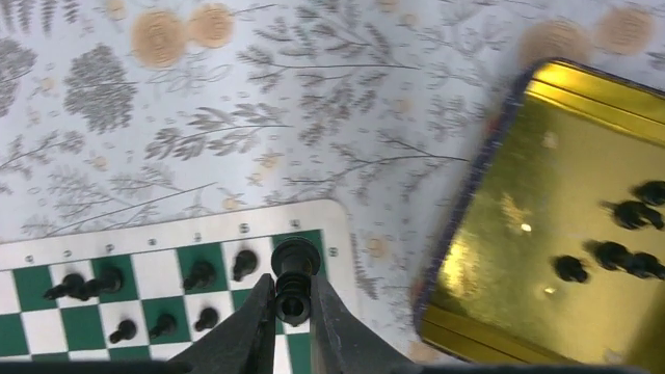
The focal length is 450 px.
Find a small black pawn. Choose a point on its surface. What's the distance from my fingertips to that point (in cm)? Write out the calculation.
Where the fingertips would meet: at (294, 283), depth ~ 14.9 cm
Small black pawn: at (74, 279), depth ~ 35.1 cm
Forward = object depth - fingertip depth = 35.1 - 14.9 = 20.2 cm
Right of the fingertips ~ -17.4 cm
Down from the fingertips ~ 2.2 cm
Straight-line distance = sqrt(forward**2 + right**2 + down**2) = sqrt(20.2**2 + (-17.4)**2 + 2.2**2) = 26.8 cm
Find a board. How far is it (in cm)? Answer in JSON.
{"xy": [28, 327], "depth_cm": 37.1}
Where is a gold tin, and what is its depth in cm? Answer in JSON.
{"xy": [596, 135], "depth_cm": 27.3}
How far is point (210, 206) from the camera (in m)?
0.329
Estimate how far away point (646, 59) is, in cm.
26.7
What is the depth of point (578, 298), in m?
0.289
